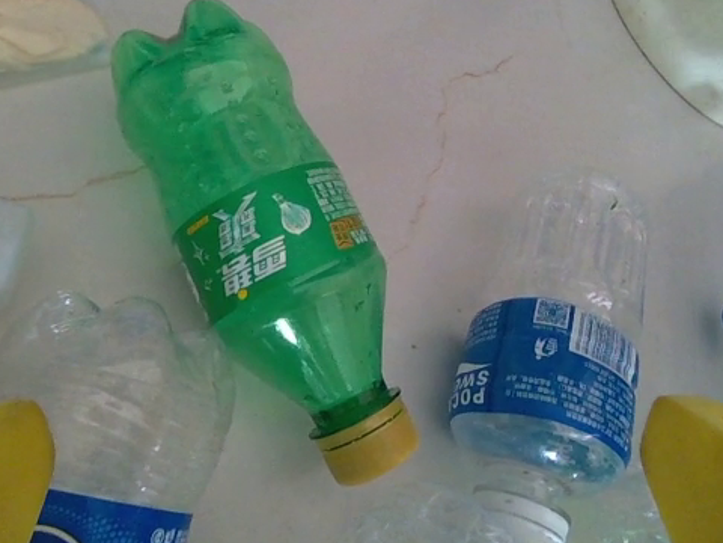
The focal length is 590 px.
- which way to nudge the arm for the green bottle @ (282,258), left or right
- Left
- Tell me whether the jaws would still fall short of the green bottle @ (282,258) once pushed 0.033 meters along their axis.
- Yes
